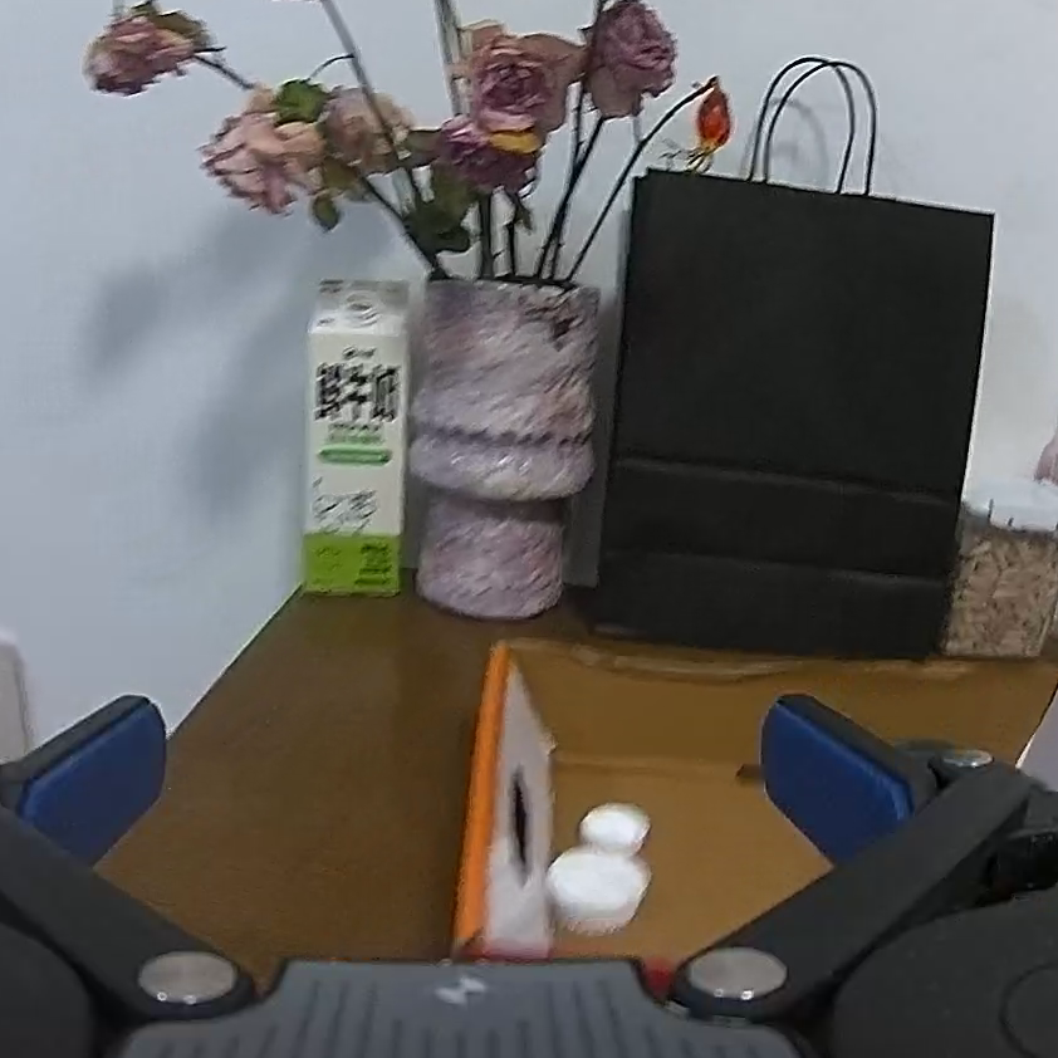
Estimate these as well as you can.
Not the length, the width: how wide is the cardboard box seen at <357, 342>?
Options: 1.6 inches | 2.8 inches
2.8 inches
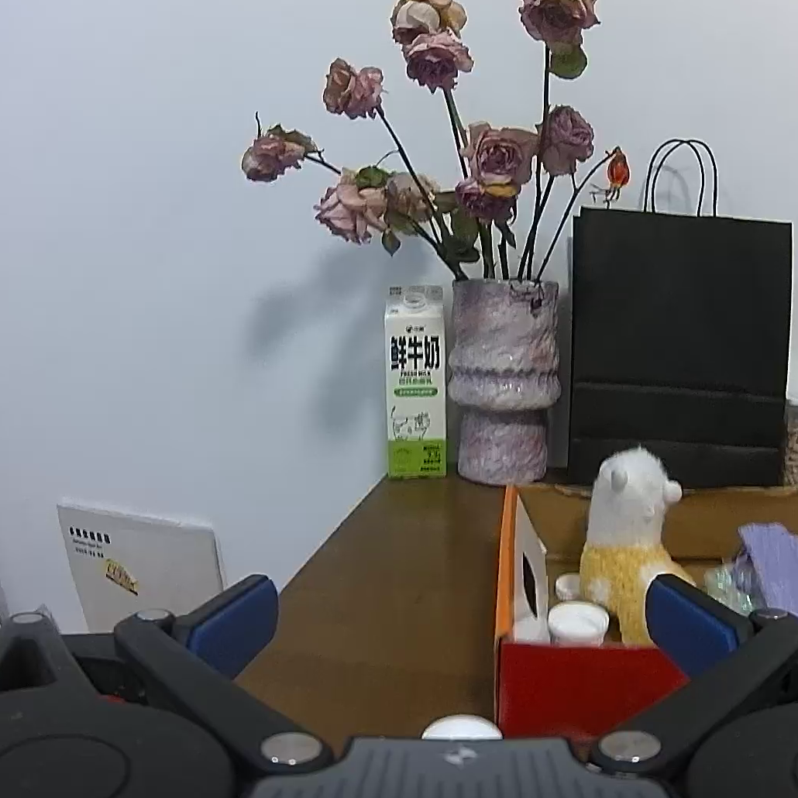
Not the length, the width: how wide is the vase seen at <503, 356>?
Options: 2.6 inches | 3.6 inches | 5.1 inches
5.1 inches
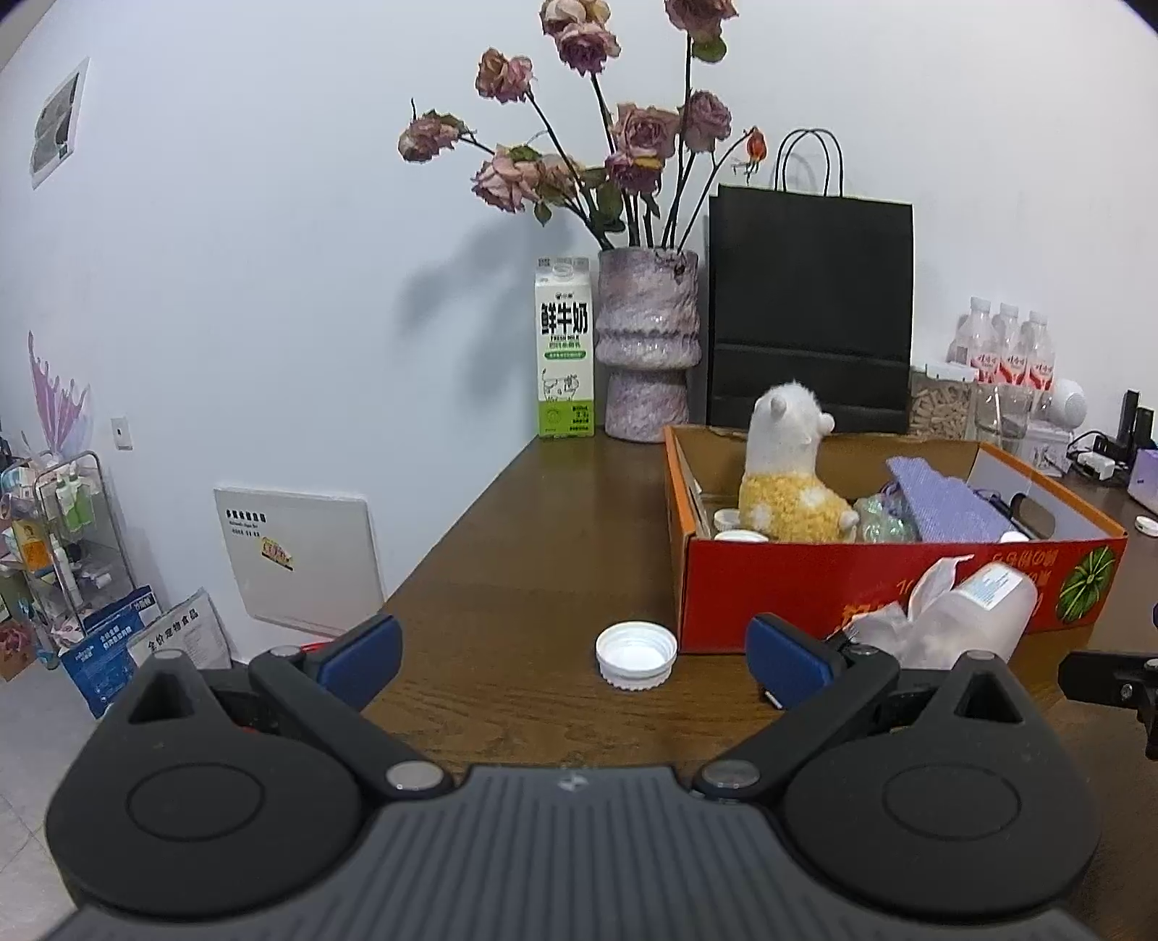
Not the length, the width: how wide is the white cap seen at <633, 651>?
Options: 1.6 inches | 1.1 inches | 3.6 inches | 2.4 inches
1.6 inches
